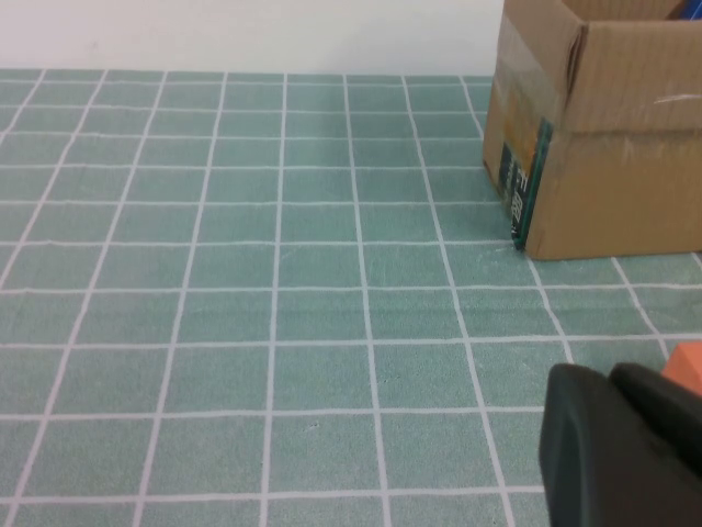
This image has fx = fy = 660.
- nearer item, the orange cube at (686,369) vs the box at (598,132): the orange cube
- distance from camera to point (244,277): 0.369 m
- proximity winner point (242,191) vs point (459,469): point (459,469)
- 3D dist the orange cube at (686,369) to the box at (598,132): 0.123 m
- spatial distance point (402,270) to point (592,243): 0.108 m
